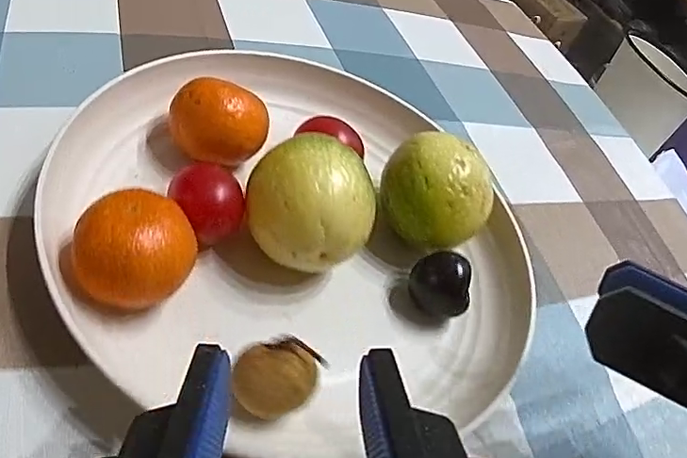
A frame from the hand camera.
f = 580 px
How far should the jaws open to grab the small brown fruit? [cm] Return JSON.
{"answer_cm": 2.8}
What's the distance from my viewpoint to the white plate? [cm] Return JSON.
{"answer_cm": 21.0}
